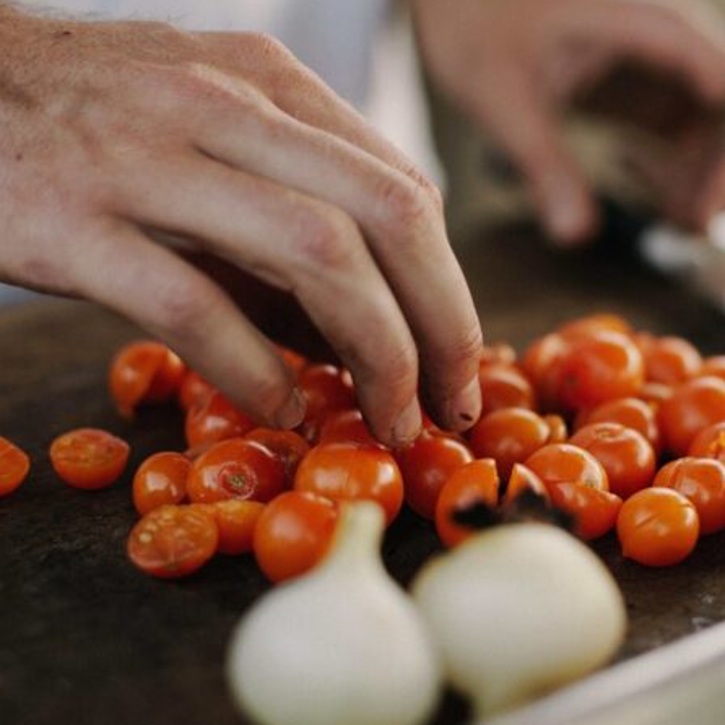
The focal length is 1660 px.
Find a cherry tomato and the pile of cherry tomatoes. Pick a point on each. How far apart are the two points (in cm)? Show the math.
Cherry tomato: pixel (353, 475), depth ~ 37.5 cm
Pile of cherry tomatoes: pixel (527, 439), depth ~ 41.3 cm
Gap across the image ~ 4.1 cm
Depth gap = 41.3 - 37.5 = 3.8 cm
Straight-line distance = sqrt(gap across the image**2 + depth gap**2) = sqrt(4.1**2 + 3.8**2) = 5.6 cm
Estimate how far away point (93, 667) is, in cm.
34.6
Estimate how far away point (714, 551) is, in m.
0.394
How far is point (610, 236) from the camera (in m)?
0.611
